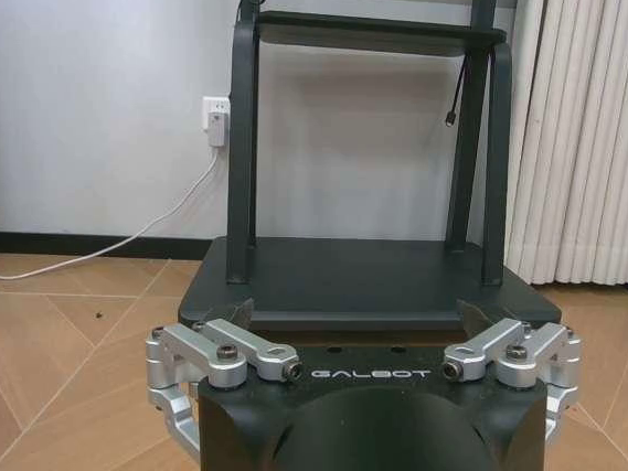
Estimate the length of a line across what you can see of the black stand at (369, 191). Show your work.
Physical size ≈ 55.1 cm
Edges: (369, 19), (369, 329)
Size in the image = 329 - 19 = 310 px
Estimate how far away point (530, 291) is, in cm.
87.5
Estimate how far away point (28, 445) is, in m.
0.54
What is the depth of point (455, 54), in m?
1.01
